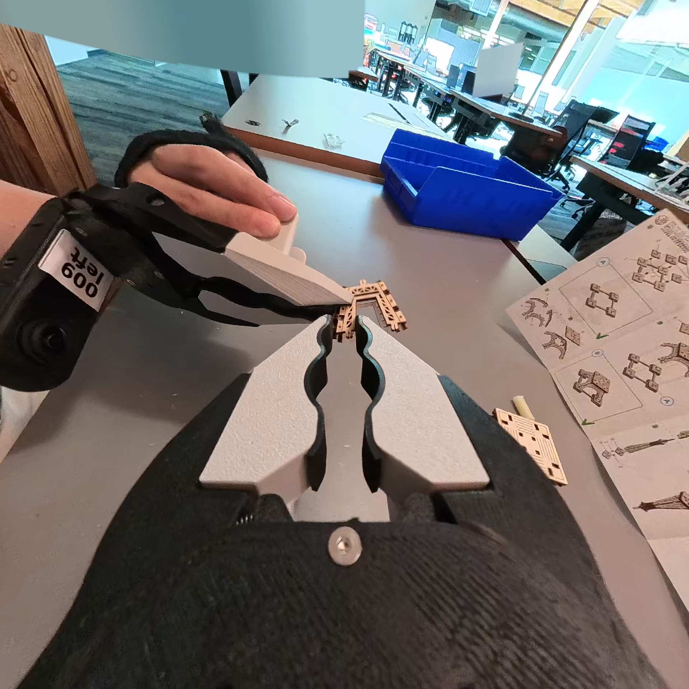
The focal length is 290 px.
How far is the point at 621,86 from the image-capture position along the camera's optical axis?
4521mm

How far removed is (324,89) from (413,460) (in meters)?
1.581

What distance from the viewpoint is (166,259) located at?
6.42 inches

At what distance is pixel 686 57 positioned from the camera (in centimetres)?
395.2

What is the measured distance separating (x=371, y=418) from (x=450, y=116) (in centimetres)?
561.7

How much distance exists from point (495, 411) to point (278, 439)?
209mm

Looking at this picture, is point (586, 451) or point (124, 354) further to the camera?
point (586, 451)

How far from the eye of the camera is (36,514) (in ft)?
0.503

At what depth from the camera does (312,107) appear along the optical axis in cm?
90.5

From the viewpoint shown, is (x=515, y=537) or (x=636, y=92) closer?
(x=515, y=537)

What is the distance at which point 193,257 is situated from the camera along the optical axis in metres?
0.145

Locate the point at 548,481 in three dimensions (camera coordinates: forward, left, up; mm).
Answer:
(64, -45, -30)

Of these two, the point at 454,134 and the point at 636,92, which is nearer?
the point at 454,134

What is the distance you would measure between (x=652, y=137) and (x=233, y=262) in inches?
275.41

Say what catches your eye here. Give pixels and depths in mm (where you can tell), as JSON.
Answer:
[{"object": "unfolded instruction sheet", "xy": [615, 354], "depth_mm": 293}, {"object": "blue plastic bin", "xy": [466, 190], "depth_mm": 484}, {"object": "flat square wooden plate", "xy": [531, 445]}, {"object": "grey table", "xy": [149, 373], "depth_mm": 221}, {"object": "small pale stick", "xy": [524, 404], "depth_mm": 282}]

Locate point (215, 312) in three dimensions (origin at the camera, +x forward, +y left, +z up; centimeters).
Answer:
(19.3, 8.6, 2.1)

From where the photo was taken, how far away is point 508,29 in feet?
15.759

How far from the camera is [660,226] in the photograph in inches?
10.89
